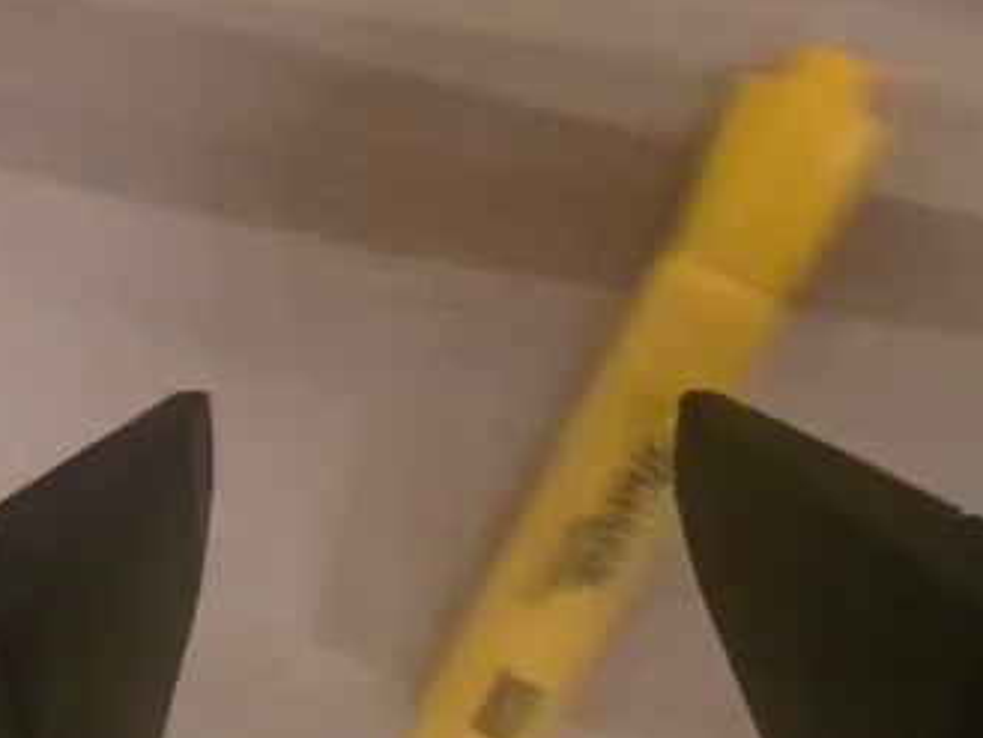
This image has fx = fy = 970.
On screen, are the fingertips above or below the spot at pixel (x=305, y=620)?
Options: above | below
above
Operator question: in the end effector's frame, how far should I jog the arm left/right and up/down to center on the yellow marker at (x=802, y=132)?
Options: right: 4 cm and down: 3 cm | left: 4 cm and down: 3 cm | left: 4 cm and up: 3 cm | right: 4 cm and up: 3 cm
right: 4 cm and up: 3 cm
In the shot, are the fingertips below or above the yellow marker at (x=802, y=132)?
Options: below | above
below
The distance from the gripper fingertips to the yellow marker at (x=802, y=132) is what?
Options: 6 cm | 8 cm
6 cm
